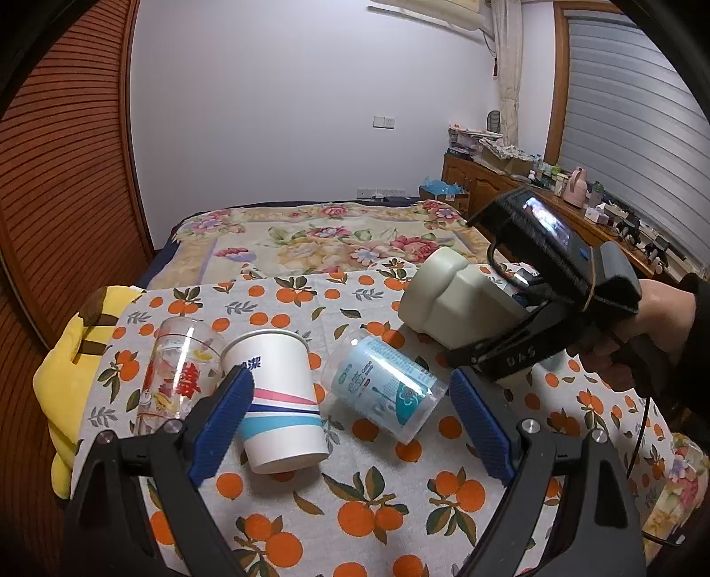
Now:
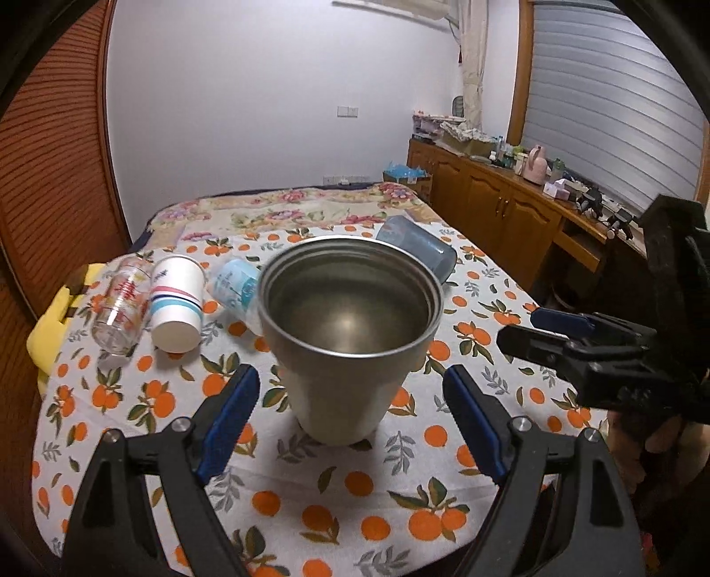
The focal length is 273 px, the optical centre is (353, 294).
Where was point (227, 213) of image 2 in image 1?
[264, 226]
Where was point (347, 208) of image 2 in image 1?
[394, 227]
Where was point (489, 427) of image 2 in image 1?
on the gripper
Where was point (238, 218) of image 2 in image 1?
[277, 233]
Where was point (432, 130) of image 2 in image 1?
[470, 145]
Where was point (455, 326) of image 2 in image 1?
[578, 397]
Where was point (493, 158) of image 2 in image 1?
[532, 177]
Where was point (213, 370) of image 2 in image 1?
[348, 496]
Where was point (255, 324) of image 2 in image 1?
[411, 435]
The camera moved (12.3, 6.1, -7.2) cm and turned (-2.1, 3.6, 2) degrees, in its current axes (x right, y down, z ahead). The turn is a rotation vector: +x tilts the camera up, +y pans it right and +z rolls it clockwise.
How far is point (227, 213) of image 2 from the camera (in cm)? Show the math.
Same point in image 1: (264, 226)
Lens distortion: too large to triangulate
Depth by eye ≈ 109.9 cm
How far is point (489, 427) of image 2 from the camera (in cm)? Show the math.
Same point in image 1: it moves with the camera, so can't triangulate
Depth by eye ≈ 7.2 cm
